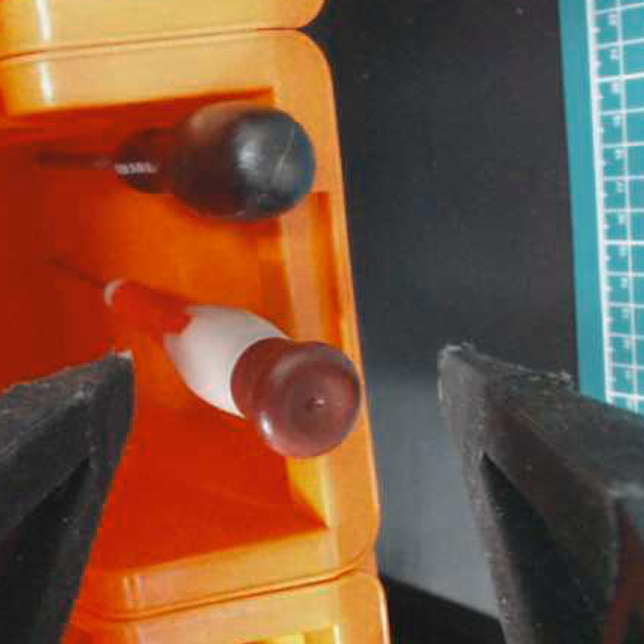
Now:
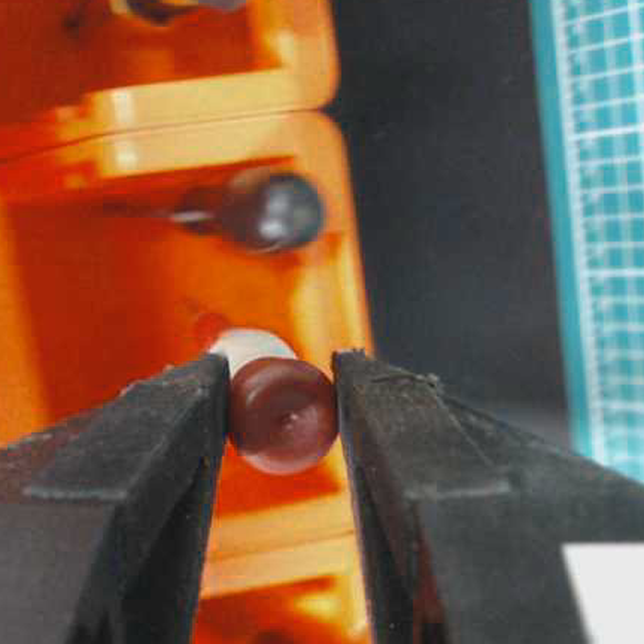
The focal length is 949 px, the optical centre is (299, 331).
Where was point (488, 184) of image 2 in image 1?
[492, 136]
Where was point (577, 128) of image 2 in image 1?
[603, 70]
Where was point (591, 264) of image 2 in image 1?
[612, 233]
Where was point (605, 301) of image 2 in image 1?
[629, 277]
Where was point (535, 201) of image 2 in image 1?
[549, 158]
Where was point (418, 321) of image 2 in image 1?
[405, 293]
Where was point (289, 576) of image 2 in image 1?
[259, 629]
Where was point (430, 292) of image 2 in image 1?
[420, 261]
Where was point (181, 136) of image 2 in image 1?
[120, 59]
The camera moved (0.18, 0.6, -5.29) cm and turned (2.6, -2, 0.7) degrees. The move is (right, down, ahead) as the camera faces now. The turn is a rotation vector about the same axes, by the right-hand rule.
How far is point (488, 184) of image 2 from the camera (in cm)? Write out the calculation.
Match in image 1: (492, 136)
Lens distortion: small
Without the rotation = (492, 136) rotated by (-2.6, 2, -0.7) degrees = (523, 177)
Shift in x = 523 − 488 = 35 px
Pixels from centre = 523 − 299 = 224 px
Depth = (focal length × move right − pixels from centre × move ahead) ÷ shift = (949 × 0.18 − 224 × (-5.29)) ÷ 35 = (170.82 − (-1184.96)) ÷ 35 = 1355.78 ÷ 35 = 38.7 cm
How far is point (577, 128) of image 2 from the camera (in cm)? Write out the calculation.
Match in image 1: (603, 70)
Lens distortion: small
Without the rotation = (603, 70) rotated by (-2.6, 2, -0.7) degrees = (633, 109)
Shift in x = 633 − 577 = 56 px
Pixels from centre = 633 − 299 = 334 px
Depth = (focal length × move right − pixels from centre × move ahead) ÷ shift = (949 × 0.18 − 334 × (-5.29)) ÷ 56 = (170.82 − (-1766.86)) ÷ 56 = 1937.68 ÷ 56 = 34.6 cm
